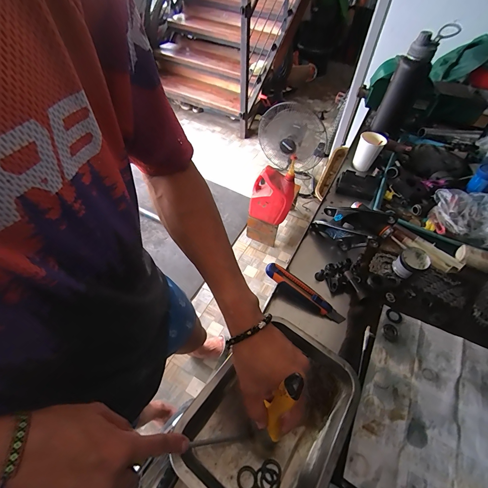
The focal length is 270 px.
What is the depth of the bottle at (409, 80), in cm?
84.1
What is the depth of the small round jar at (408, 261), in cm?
57.2
